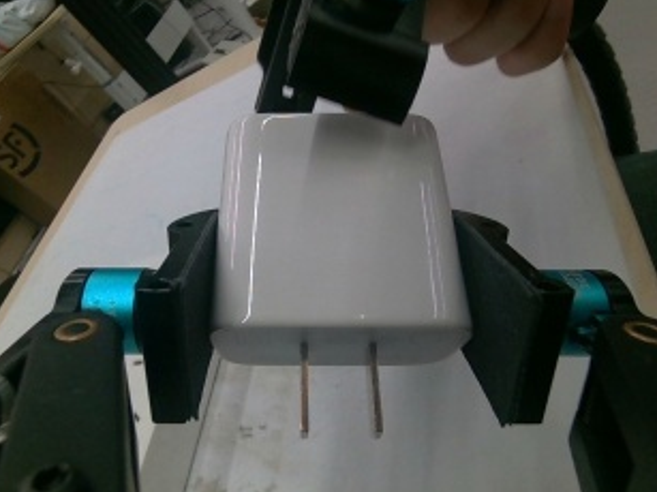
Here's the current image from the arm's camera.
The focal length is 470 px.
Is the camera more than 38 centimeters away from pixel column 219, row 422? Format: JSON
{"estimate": false}
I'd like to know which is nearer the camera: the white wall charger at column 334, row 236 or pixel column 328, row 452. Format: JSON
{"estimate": "white wall charger at column 334, row 236"}
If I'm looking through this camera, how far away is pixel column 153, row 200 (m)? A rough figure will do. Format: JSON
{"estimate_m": 0.42}
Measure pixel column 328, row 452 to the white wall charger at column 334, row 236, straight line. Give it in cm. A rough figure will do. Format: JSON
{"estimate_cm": 13}
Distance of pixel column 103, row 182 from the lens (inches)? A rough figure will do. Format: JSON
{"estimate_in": 20}
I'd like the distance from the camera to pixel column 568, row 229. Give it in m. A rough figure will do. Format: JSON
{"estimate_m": 0.20}
